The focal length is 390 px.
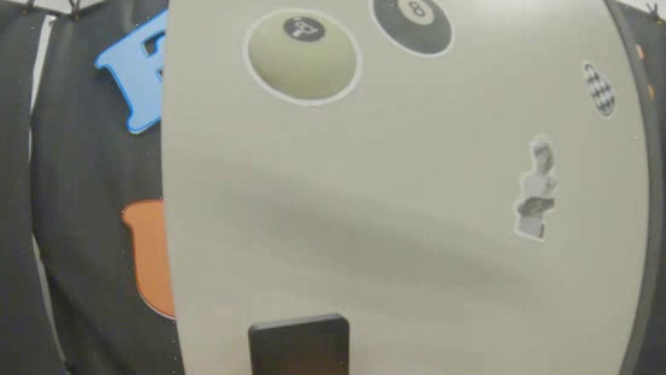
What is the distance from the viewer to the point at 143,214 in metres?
0.799

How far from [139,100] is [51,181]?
315 mm

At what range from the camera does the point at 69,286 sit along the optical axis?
2.507 ft

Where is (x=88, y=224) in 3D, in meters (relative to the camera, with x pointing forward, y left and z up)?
(0.793, 0.564, -0.069)

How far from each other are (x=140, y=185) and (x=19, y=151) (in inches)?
14.62

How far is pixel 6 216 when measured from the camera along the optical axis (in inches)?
27.79

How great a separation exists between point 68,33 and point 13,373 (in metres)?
1.087

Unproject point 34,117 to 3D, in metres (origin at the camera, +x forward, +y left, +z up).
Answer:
(0.836, 0.778, 0.280)

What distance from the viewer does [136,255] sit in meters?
0.779

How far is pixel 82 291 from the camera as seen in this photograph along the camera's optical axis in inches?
30.03

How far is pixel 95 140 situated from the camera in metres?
0.839

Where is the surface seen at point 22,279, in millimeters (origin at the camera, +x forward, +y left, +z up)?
(704, 737, -197)

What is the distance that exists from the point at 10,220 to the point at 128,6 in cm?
73.3

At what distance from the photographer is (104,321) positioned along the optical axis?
75.1cm

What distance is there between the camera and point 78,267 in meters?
0.773

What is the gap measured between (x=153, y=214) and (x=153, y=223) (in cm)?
2.5

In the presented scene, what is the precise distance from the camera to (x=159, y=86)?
85.8 centimetres

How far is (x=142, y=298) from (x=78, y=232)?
249 millimetres
